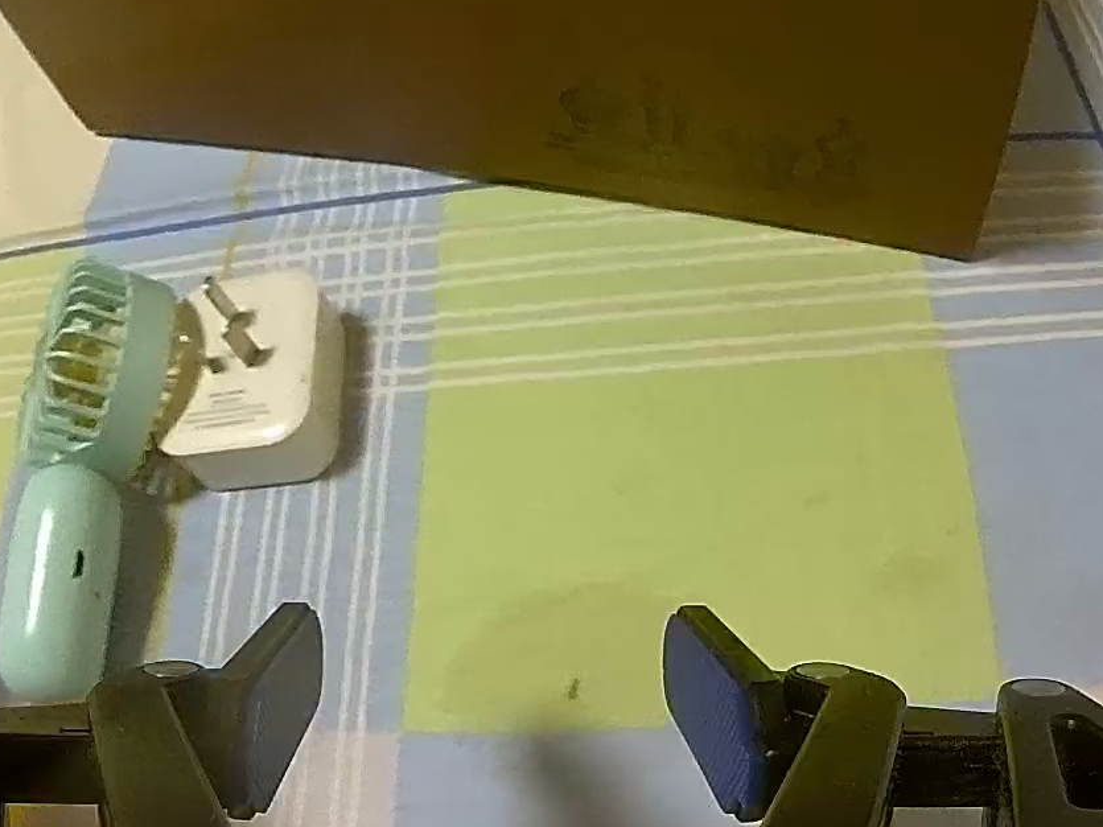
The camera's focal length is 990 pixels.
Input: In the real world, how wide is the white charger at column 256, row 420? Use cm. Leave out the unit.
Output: 4.2
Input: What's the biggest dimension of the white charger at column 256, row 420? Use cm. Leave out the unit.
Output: 6.3
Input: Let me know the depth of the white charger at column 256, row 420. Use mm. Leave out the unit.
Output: 262
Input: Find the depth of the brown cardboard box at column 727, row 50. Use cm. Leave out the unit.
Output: 23.0
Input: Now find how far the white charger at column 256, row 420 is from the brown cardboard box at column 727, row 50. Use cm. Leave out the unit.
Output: 15.6
